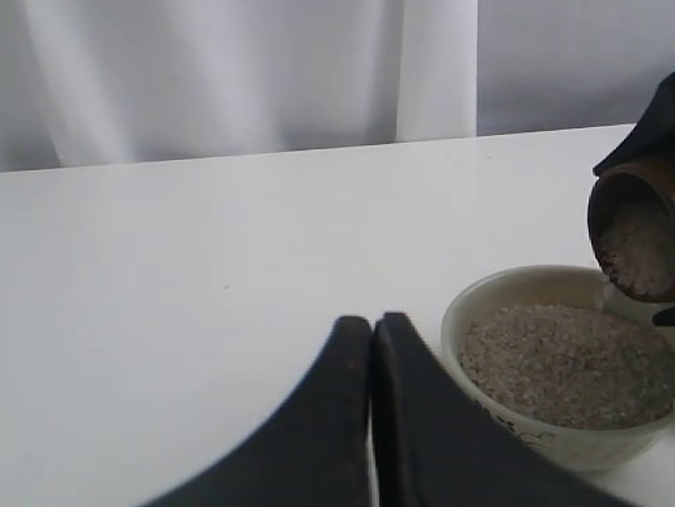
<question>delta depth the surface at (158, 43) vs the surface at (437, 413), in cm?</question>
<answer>56cm</answer>
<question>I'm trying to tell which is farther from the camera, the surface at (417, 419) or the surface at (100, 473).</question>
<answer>The surface at (100, 473)</answer>
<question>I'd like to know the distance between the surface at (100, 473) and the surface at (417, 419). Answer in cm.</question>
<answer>32cm</answer>
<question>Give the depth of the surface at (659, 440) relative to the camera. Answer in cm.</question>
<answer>33cm</answer>
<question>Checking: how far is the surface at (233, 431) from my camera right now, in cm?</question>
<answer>37cm</answer>
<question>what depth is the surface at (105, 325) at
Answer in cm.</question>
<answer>46cm</answer>
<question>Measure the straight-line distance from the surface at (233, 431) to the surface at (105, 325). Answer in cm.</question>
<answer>15cm</answer>
